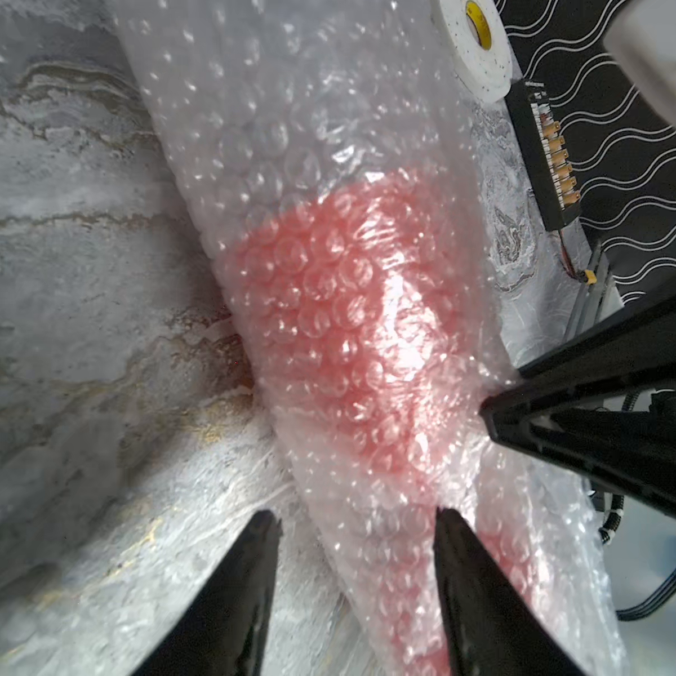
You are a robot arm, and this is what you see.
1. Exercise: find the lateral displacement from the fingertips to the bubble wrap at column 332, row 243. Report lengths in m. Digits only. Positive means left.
0.009
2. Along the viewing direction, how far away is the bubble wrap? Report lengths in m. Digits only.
0.115
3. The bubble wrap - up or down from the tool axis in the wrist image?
up
